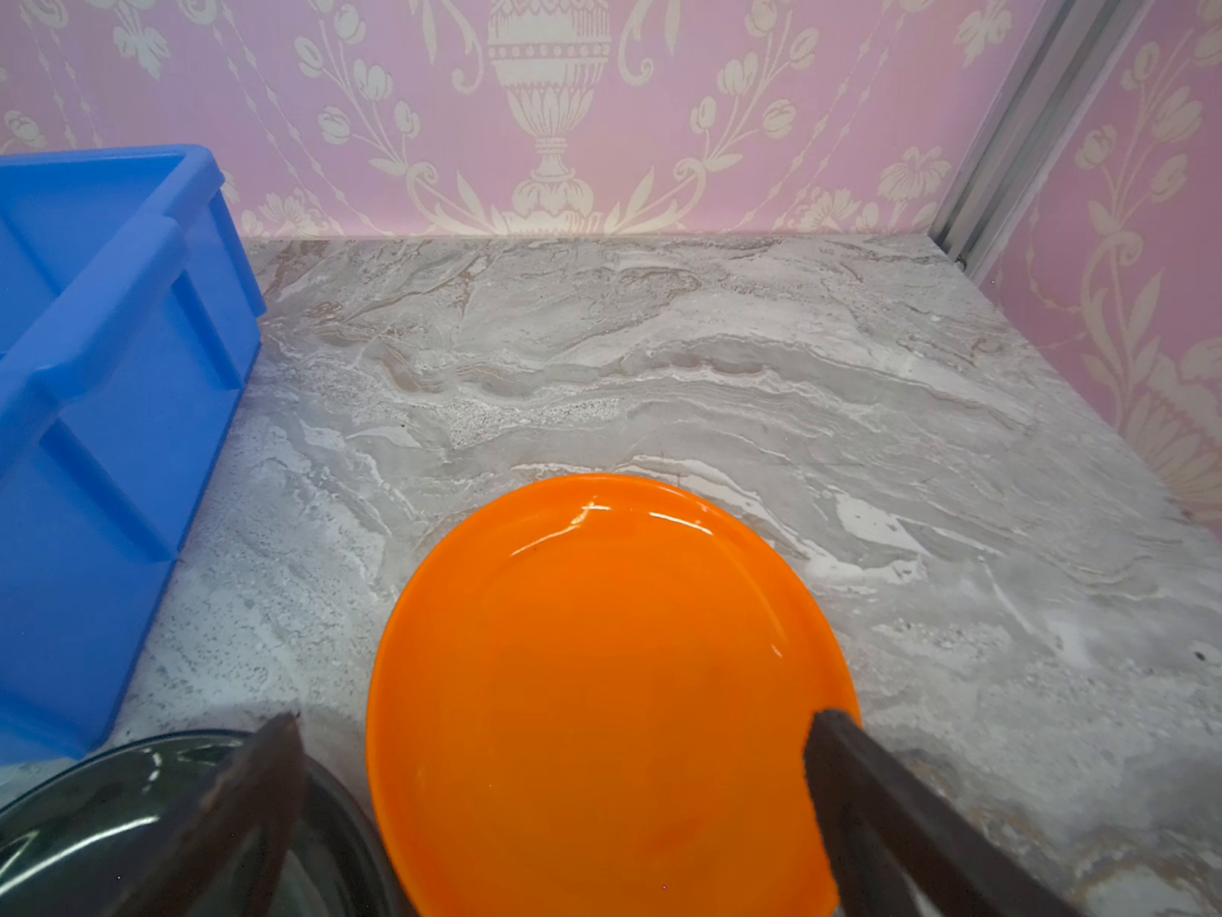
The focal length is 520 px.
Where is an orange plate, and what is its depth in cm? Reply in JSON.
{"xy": [609, 636], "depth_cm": 18.8}
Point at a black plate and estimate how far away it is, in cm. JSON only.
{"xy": [93, 811], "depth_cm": 14.5}
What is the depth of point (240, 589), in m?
0.204
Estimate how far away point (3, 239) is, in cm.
26.2
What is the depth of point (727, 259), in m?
0.366
